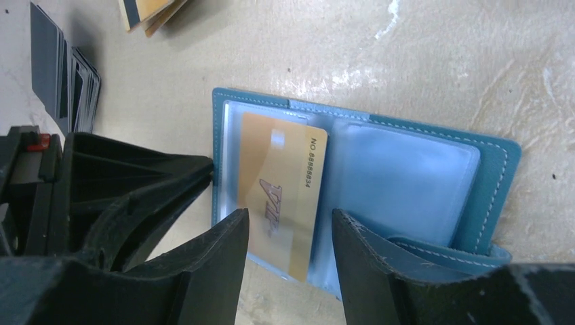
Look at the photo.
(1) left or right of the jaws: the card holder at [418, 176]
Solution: right
